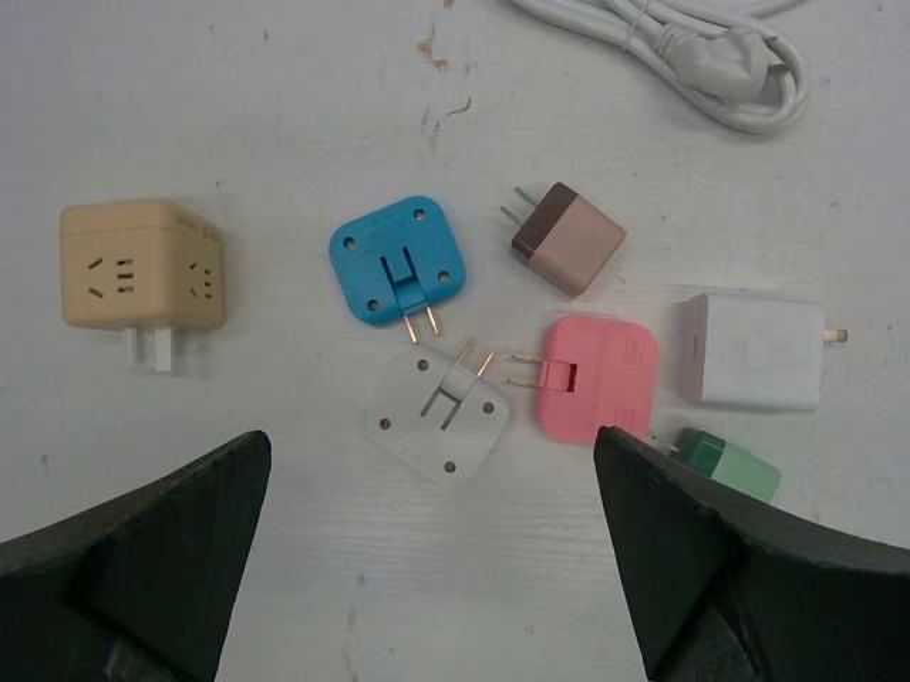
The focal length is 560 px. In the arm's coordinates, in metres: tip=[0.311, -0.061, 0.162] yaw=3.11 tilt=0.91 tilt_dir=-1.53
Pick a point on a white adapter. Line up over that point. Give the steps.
White adapter: at (427, 426)
Where the gripper would land: (465, 412)
Error right in the image ≈ -0.020 m
Error up in the image ≈ -0.008 m
Image right, in the arm's axes = (cos(yaw), sin(yaw)) = (cos(3.11), sin(3.11)) = (-1.000, 0.032)
Image up, in the arm's axes = (-sin(yaw), cos(yaw)) = (-0.032, -1.000)
Move = error right × image right + error up × image up = -0.020 × (-1.000, 0.032) + (-0.008) × (-0.032, -1.000) = (0.020, 0.007) m
Goal = tip + move = (0.311, -0.061) + (0.020, 0.007) = (0.331, -0.054) m
Length of the move = √(0.020² + 0.007²) = 0.021 m
Already lined up (within 0.02 m)? 0.021 ≥ 0.02, so no
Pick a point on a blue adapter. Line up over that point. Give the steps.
Blue adapter: at (394, 263)
Where the gripper would land: (465, 412)
Error right in the image ≈ -0.037 m
Error up in the image ≈ 0.076 m
Image right, in the arm's axes = (cos(yaw), sin(yaw)) = (cos(3.11), sin(3.11)) = (-1.000, 0.032)
Image up, in the arm's axes = (-sin(yaw), cos(yaw)) = (-0.032, -1.000)
Move = error right × image right + error up × image up = -0.037 × (-1.000, 0.032) + 0.076 × (-0.032, -1.000) = (0.035, -0.077) m
Goal = tip + move = (0.311, -0.061) + (0.035, -0.077) = (0.346, -0.138) m
Length of the move = √(0.035² + (-0.077)²) = 0.085 m
Already lined up (within 0.02 m)? 0.085 ≥ 0.02, so no
